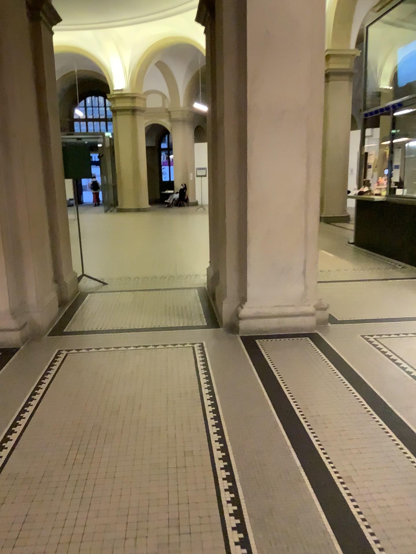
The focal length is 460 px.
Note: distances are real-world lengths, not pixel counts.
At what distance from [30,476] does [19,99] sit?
313cm

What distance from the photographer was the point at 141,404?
290cm

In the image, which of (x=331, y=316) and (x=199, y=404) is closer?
(x=199, y=404)

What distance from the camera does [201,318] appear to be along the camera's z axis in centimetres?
461

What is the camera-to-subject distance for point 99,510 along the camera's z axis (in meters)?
1.98

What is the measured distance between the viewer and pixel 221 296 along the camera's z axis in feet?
15.2

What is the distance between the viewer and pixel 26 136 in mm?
4066

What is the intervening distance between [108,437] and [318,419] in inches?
47.2

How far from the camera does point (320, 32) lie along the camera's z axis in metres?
3.88

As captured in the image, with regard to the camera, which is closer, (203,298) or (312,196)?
(312,196)

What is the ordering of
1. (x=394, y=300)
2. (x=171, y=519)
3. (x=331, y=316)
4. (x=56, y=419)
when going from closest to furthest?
(x=171, y=519) < (x=56, y=419) < (x=331, y=316) < (x=394, y=300)

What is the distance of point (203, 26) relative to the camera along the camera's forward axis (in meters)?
4.46

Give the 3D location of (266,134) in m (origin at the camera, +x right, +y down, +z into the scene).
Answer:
(0.50, -1.16, 3.92)

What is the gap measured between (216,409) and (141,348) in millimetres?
1216

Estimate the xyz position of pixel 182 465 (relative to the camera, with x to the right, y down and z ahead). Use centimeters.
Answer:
(-12, 96, 228)

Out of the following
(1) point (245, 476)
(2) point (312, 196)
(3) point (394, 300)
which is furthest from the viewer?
(3) point (394, 300)

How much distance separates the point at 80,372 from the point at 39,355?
0.59 m

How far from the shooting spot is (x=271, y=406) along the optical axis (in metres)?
2.84

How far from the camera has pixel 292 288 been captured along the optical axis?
4246mm

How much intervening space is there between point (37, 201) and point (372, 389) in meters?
3.36

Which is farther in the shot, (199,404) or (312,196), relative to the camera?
(312,196)

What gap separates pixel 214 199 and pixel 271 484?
10.3 ft

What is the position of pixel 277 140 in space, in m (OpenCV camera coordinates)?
(0.60, -1.11, 3.94)
